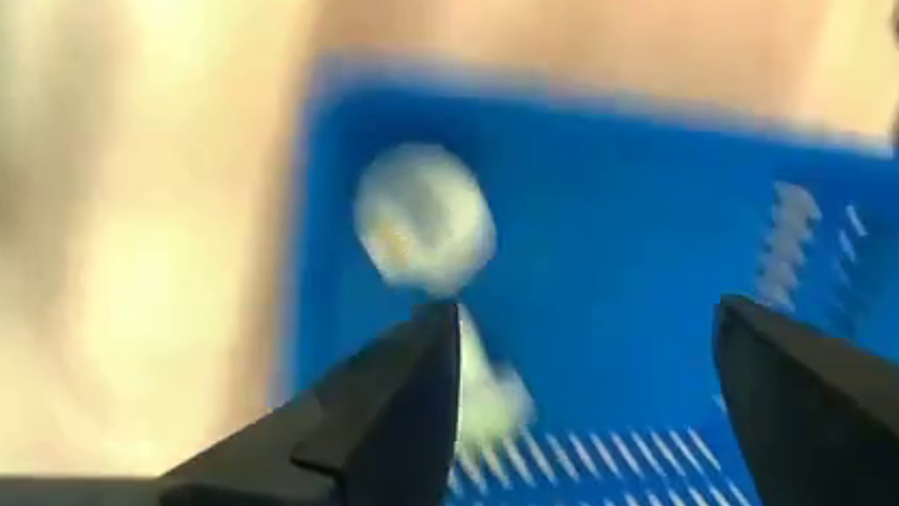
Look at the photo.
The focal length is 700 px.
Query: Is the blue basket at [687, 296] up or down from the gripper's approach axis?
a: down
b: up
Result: a: down
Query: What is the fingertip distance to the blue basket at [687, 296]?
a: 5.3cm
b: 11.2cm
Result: b: 11.2cm
